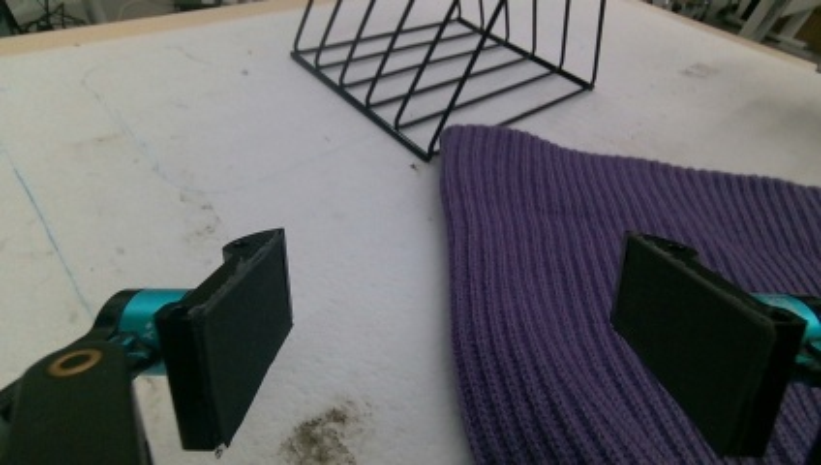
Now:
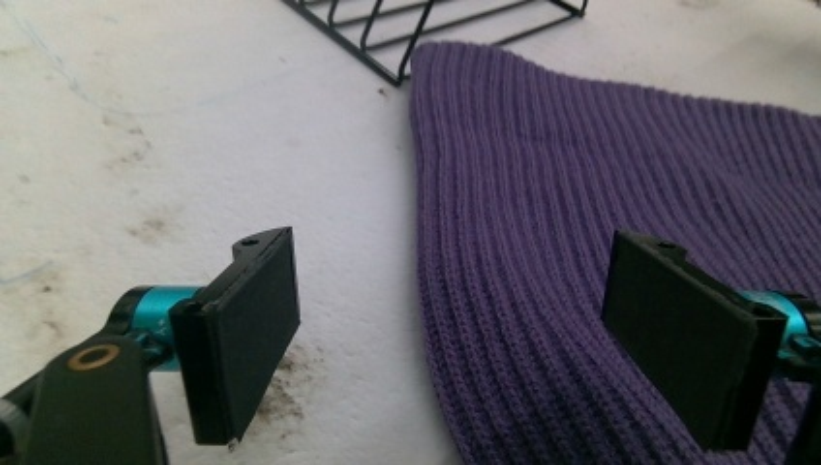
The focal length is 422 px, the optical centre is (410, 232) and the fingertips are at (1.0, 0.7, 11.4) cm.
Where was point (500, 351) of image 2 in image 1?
[526, 409]
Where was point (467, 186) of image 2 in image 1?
[493, 260]
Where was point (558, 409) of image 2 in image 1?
[577, 463]
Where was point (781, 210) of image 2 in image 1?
[779, 278]
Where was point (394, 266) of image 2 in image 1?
[430, 329]
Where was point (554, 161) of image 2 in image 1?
[569, 234]
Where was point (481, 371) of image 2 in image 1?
[509, 427]
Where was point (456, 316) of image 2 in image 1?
[486, 378]
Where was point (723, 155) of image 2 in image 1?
[724, 225]
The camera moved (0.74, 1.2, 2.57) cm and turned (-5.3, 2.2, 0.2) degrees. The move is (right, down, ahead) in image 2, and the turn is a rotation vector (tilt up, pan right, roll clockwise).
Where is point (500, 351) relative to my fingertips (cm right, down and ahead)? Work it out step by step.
In image 1: (526, 409)
Lens distortion: small, but there's too little parallax to triangulate reliably
Depth ≈ 12.1 cm
Right of the camera = (x - centre x) × depth / focal length = (500 - 410) × 12.1 / 422 = 2.6 cm
Down from the camera = (y - centre y) × depth / focal length = (351 - 232) × 12.1 / 422 = 3.4 cm
Offset = (right, down, depth) - fingertips = (2.6, 3.4, 12.1) - (1.0, 0.7, 11.4) = (1.6, 2.7, 0.7) cm
Between the fingers? no
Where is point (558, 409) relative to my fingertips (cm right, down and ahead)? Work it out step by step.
In image 1: (577, 463)
Lens distortion: small
With the camera's turn undone = (577, 463) rotated by (5.3, -2.2, -0.2) degrees = (552, 411)
Disparity in x = 552 - 558 = -6 px, too small to triangulate
Depth ≈ 10.1 cm
Right of the camera = (x - centre x) × depth / focal length = (558 - 410) × 10.1 / 422 = 3.5 cm
Down from the camera = (y - centre y) × depth / focal length = (409 - 232) × 10.1 / 422 = 4.2 cm
Offset = (right, down, depth) - fingertips = (3.5, 4.2, 10.1) - (1.0, 0.7, 11.4) = (2.5, 3.5, -1.3) cm
Between the fingers? no
